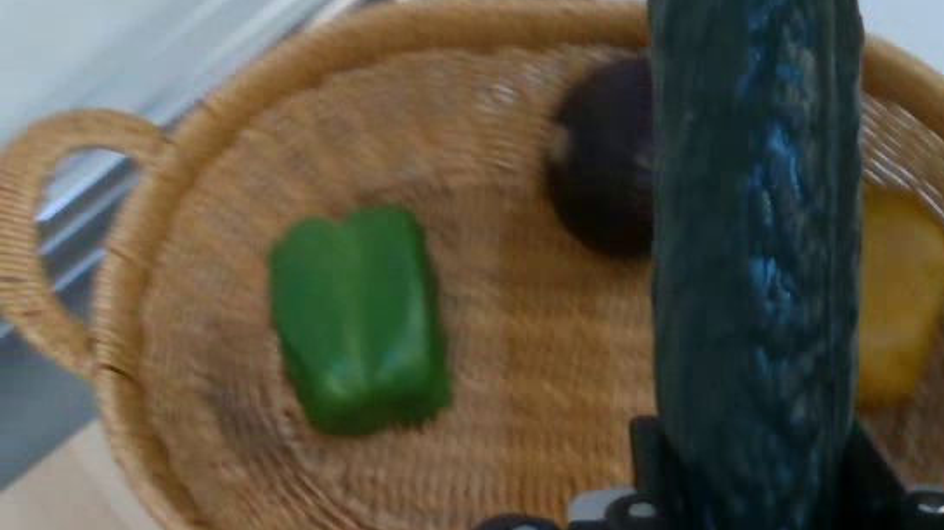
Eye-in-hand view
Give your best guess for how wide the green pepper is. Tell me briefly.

About 6.0 centimeters.

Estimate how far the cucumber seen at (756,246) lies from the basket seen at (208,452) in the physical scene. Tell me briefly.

My estimate is 31.1 centimeters.

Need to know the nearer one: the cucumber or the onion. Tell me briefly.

The cucumber sits closer.

